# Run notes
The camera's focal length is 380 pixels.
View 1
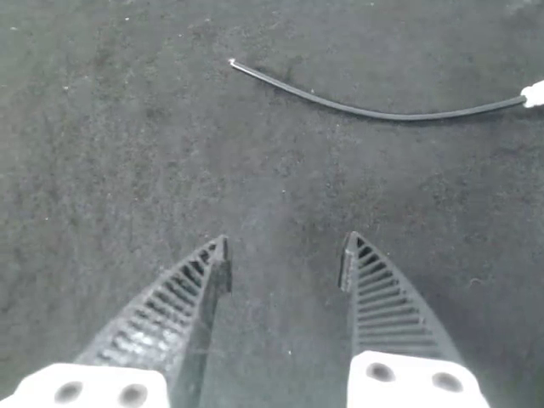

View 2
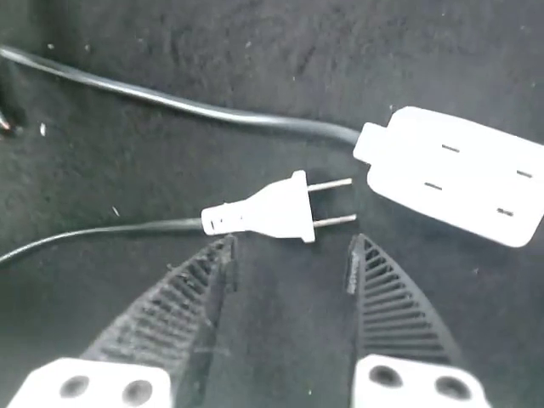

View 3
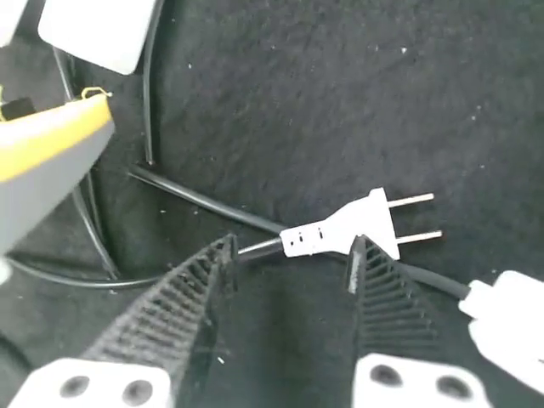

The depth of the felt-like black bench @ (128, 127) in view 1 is 18.9cm.
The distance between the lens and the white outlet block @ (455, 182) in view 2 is 11.5cm.
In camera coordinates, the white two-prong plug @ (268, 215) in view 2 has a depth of 13.6cm.
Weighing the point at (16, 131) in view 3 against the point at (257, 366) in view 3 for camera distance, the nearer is the point at (16, 131) in view 3.
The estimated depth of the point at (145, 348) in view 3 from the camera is 8.6cm.
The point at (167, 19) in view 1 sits 20.1cm from the camera.
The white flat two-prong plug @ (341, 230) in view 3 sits 13.9cm from the camera.
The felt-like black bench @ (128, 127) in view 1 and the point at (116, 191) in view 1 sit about 3.3cm from each other.
